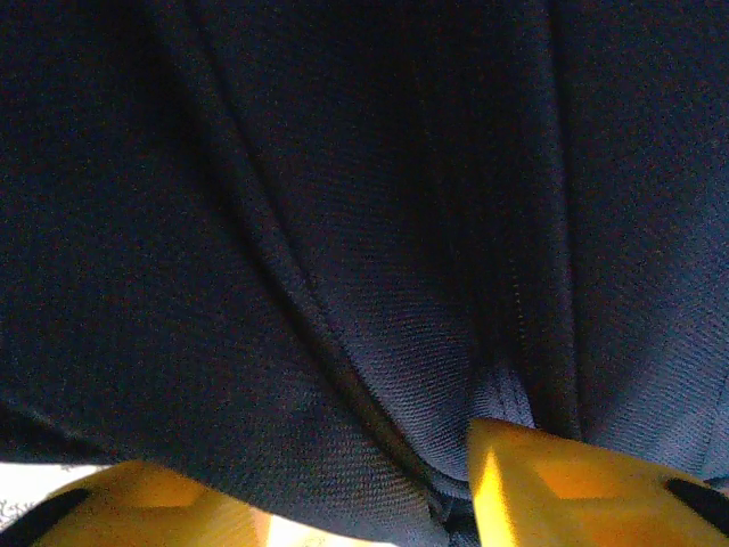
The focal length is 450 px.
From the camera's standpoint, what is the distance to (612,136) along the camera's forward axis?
6.8 centimetres

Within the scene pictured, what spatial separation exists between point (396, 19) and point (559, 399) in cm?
7.3

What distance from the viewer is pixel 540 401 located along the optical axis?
0.09m

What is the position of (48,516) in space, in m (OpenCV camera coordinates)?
(-0.042, 0.032, 0.058)

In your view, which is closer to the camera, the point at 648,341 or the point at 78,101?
the point at 78,101

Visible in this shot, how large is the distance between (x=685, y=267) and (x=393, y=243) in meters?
0.05

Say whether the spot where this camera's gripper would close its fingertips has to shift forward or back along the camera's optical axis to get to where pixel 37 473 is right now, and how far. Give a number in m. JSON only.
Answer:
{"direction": "forward", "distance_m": 0.047}

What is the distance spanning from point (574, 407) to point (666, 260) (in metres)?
0.03

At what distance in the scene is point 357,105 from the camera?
0.216 ft

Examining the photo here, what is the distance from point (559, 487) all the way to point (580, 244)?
0.131ft

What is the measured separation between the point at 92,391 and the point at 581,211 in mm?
75

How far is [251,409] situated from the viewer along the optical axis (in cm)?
6.2

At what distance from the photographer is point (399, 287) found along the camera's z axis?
0.249 ft

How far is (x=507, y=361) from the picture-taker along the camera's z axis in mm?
87

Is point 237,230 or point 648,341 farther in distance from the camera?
point 648,341

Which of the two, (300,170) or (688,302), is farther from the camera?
(688,302)

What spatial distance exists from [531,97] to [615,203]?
2.5cm

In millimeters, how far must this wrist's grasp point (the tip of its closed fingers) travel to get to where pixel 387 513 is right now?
15

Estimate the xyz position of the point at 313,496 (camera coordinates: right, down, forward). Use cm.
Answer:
(-0.9, 3.6, 7.1)

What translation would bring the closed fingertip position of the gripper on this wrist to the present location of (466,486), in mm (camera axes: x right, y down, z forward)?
(20, 12, 2)

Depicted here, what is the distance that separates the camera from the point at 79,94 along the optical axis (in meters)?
0.05

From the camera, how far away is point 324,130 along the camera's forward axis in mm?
64

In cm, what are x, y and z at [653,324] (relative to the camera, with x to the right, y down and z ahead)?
(5.5, 1.0, 8.4)

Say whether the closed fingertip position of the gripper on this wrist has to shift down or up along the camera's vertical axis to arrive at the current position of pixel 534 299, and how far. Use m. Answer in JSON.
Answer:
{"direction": "up", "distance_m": 0.030}

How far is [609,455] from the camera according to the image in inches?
2.80
